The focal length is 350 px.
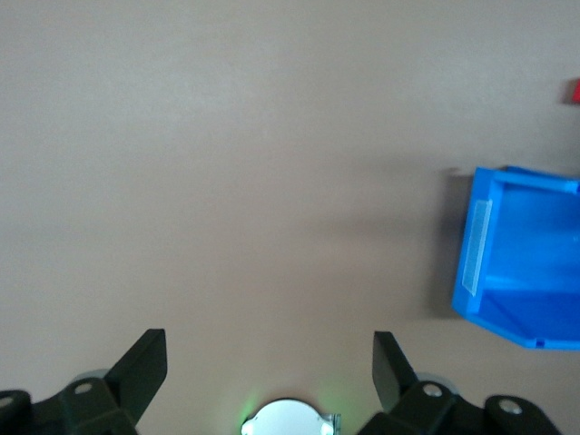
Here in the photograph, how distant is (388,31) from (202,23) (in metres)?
0.269

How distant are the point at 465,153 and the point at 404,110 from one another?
121 mm

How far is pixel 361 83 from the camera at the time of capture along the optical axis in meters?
0.528

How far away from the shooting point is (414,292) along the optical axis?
2.031ft

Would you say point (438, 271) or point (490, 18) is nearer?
point (490, 18)

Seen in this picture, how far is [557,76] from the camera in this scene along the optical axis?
521mm

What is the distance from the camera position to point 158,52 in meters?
0.523

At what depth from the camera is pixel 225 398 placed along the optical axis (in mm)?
688

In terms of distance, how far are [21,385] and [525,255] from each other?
0.976 meters

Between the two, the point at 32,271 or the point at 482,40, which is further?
the point at 32,271

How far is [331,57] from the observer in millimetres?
520

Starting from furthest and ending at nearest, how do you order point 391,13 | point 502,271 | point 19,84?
point 502,271
point 19,84
point 391,13

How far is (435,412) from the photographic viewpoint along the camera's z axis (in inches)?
3.71

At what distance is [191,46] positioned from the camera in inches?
20.45

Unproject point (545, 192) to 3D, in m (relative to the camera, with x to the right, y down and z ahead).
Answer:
(0.419, -0.040, 0.570)

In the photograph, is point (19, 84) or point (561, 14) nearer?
point (561, 14)

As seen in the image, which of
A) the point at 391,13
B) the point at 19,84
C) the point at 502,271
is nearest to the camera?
the point at 391,13

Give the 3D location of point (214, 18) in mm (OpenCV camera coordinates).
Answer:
(-109, -287, 509)

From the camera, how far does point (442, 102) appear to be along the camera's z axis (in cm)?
53.4

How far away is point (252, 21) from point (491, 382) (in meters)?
0.761

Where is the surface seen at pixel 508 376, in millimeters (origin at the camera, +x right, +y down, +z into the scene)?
(417, 303, 659)

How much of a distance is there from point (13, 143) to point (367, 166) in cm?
57.0

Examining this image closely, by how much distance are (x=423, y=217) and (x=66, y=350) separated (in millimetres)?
702
